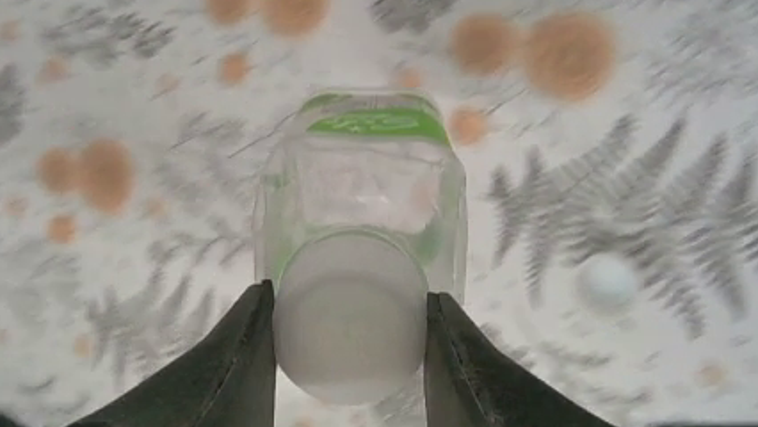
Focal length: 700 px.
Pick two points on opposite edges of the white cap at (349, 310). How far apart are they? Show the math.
Physical span ~ 3.7 cm
Edges: (347, 402), (352, 232)
Span in the image = sqrt((352 - 347)**2 + (402 - 232)**2) = 170 px
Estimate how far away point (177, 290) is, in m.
0.436
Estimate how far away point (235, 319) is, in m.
0.121
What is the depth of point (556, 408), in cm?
8.3
